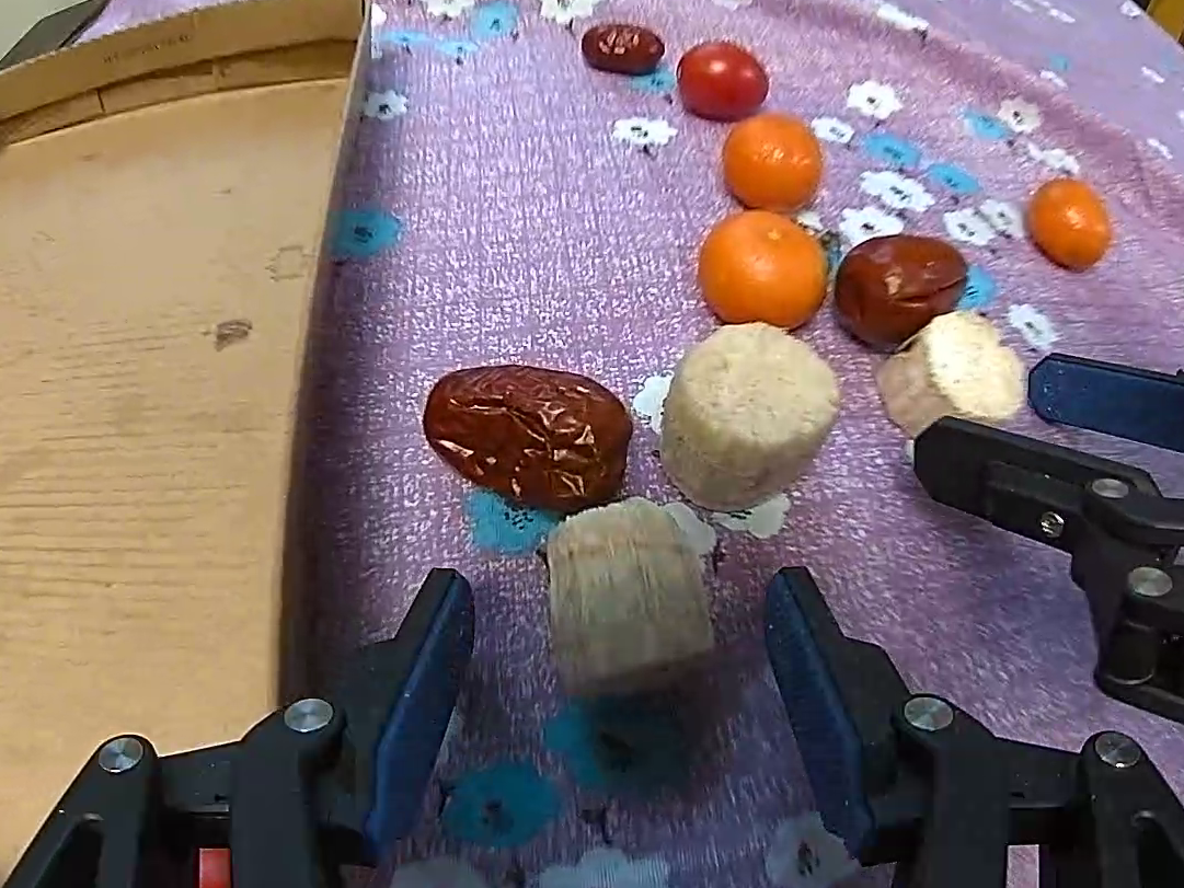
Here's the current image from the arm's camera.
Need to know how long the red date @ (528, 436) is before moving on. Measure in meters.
About 0.043 metres.

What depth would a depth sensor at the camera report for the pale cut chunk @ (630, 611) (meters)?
About 0.110 metres.

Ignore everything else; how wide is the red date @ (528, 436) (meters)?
About 0.028 metres.

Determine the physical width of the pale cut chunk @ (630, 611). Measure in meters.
About 0.028 metres.

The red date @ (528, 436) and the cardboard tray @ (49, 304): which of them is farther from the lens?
The cardboard tray.

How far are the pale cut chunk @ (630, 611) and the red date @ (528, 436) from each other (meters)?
About 0.040 metres.

